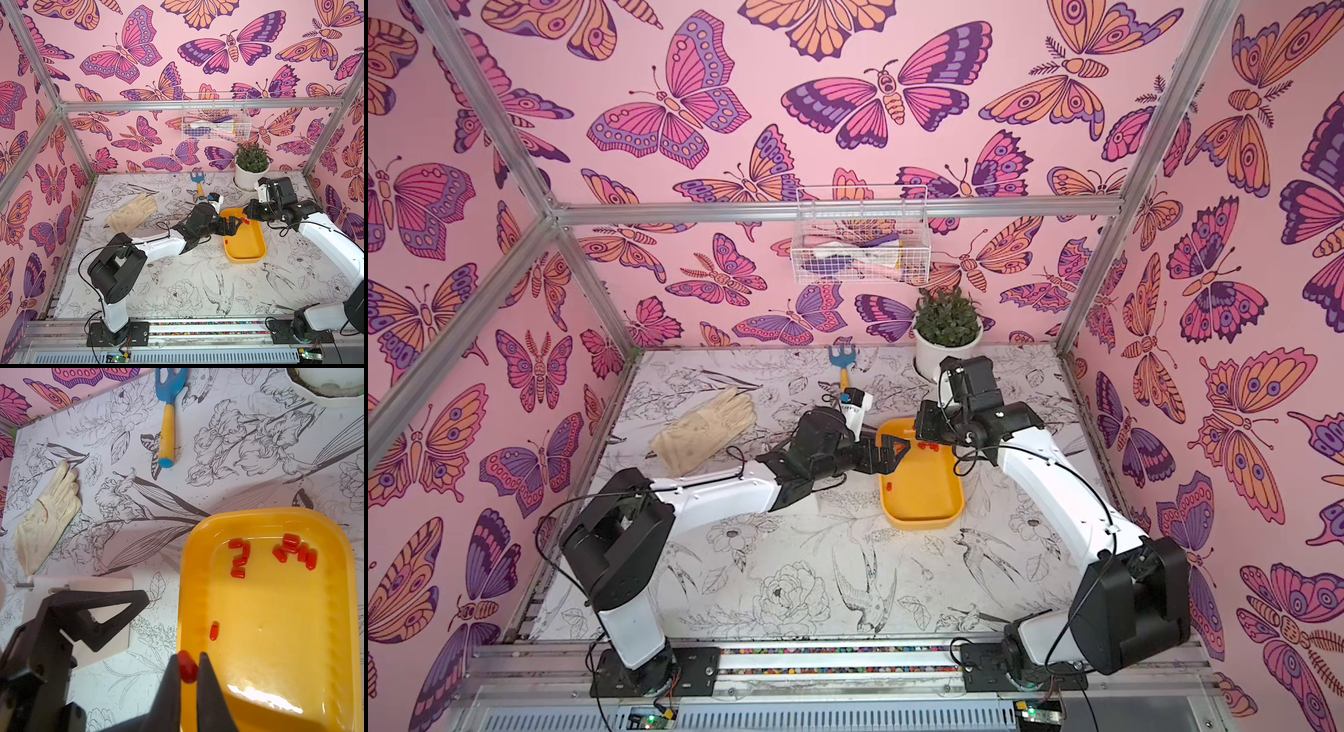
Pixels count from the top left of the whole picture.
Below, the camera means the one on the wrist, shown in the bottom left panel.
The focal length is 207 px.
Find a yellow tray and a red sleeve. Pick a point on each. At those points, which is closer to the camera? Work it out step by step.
Yellow tray: at (346, 591), depth ≈ 17.7 cm
Red sleeve: at (187, 668), depth ≈ 8.5 cm
Compare the depths: 8.5 < 17.7
Closer: red sleeve
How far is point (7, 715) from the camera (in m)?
0.122
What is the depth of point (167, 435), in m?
0.335
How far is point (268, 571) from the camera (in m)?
0.261
